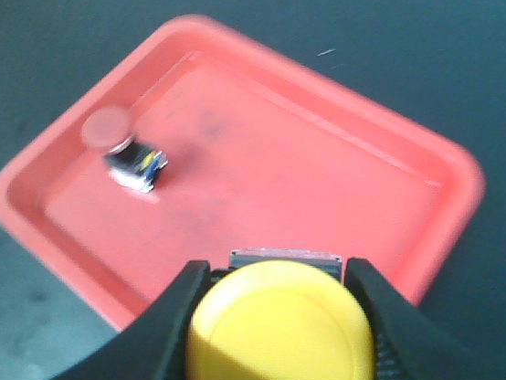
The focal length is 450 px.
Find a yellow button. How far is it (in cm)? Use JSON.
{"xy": [280, 342], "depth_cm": 9.2}
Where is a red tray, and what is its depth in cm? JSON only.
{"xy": [287, 159], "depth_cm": 40.6}
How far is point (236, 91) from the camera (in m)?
0.45
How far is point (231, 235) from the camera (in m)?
0.37
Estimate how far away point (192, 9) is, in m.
0.52
